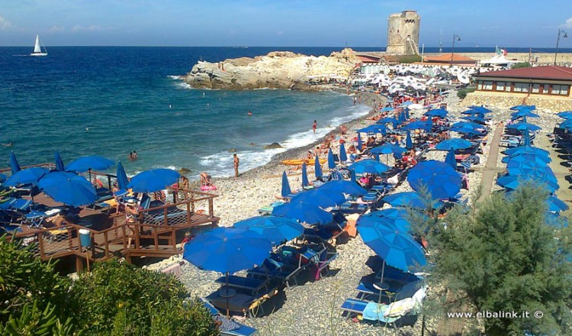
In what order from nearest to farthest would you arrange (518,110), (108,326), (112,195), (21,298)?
1. (21,298)
2. (108,326)
3. (112,195)
4. (518,110)

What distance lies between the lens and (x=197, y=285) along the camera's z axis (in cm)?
1020

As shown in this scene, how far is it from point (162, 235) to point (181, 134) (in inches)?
895

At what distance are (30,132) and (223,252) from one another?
1283 inches

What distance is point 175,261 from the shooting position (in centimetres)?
1136

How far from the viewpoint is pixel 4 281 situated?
3.15 metres

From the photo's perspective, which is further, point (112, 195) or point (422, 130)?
point (422, 130)

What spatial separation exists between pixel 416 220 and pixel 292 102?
45898mm

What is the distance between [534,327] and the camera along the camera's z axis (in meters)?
5.09

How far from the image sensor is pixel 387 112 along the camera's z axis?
115 feet

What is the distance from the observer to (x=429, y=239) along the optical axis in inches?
236

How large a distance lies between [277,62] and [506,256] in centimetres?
7355

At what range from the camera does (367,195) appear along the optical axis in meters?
15.0

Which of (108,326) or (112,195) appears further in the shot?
(112,195)

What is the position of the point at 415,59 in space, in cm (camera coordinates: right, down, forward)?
(2294, -1929, 7912)

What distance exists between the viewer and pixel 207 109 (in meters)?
46.4

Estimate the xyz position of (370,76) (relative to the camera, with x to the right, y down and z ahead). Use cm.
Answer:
(1147, -1240, 6066)

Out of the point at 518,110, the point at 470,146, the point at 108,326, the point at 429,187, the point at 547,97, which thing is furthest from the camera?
the point at 547,97

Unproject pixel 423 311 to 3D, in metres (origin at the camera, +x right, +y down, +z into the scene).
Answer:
(1.79, 1.87, 5.79)

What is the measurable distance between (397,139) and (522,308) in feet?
66.8

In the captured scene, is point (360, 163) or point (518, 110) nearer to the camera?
point (360, 163)

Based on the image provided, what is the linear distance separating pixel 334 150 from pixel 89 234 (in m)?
17.7

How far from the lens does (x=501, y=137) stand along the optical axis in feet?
82.7
